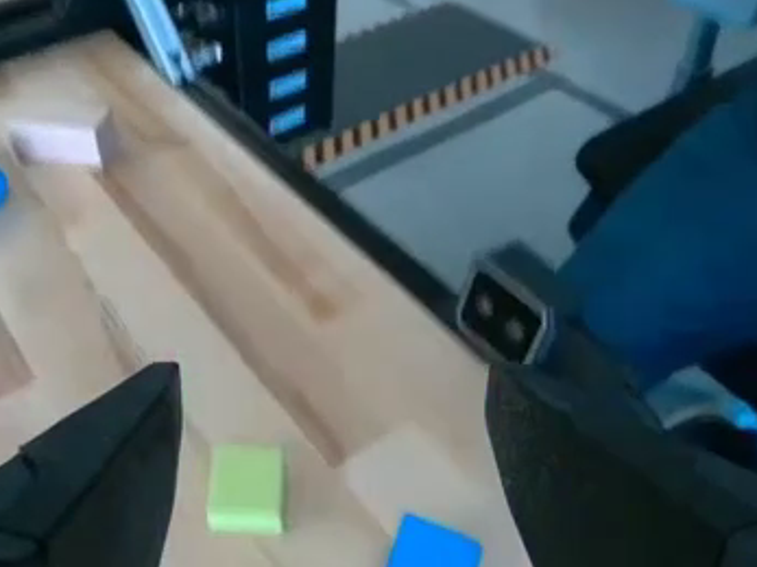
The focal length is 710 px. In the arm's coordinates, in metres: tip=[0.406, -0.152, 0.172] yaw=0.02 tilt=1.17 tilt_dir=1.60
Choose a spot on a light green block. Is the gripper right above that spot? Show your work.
Light green block: pixel (243, 489)
Spot straight below the gripper: below the image
Offset right in the image ≈ -0.030 m
Offset up in the image ≈ 0.081 m
Image right, in the arm's axes = (cos(yaw), sin(yaw)) = (cos(0.02), sin(0.02)) = (1.000, 0.020)
Image up, in the arm's axes = (-sin(yaw), cos(yaw)) = (-0.020, 1.000)
Move = offset right × image right + offset up × image up = -0.030 × (1.000, 0.020) + 0.081 × (-0.020, 1.000) = (-0.032, 0.080) m
Target = tip + move = (0.406, -0.152) + (-0.032, 0.080) = (0.374, -0.072) m
Length of the move = √((-0.032)² + 0.080²) = 0.086 m
Lined up (within 0.02 m)? 0.086 ≥ 0.02, so no
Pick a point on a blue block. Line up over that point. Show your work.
Blue block: pixel (433, 565)
Spot straight below the gripper: below the image
Offset right in the image ≈ 0.039 m
Offset up in the image ≈ 0.045 m
Image right, in the arm's axes = (cos(yaw), sin(yaw)) = (cos(0.02), sin(0.02)) = (1.000, 0.020)
Image up, in the arm's axes = (-sin(yaw), cos(yaw)) = (-0.020, 1.000)
Move = offset right × image right + offset up × image up = 0.039 × (1.000, 0.020) + 0.045 × (-0.020, 1.000) = (0.038, 0.046) m
Target = tip + move = (0.406, -0.152) + (0.038, 0.046) = (0.444, -0.106) m
Length of the move = √(0.038² + 0.046²) = 0.060 m
Lined up before moving (within 0.02 m)? 0.060 ≥ 0.02, so no
